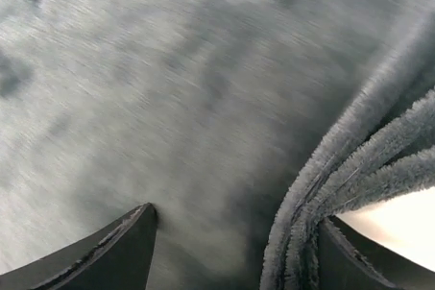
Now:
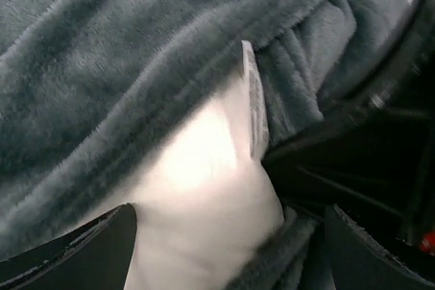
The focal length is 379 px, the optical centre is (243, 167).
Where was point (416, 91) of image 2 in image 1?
moved
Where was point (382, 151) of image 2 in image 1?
out of view
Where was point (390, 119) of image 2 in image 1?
moved
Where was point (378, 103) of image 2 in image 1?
moved
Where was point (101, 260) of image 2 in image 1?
on the gripper
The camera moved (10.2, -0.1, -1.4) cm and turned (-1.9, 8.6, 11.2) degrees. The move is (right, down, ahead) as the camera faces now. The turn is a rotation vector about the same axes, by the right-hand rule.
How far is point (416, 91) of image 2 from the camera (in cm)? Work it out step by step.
In image 1: it moved, so can't triangulate
Estimated depth ≈ 10.9 cm
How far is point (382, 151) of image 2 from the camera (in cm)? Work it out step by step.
In image 1: out of view, so can't triangulate
Estimated depth ≈ 12.8 cm
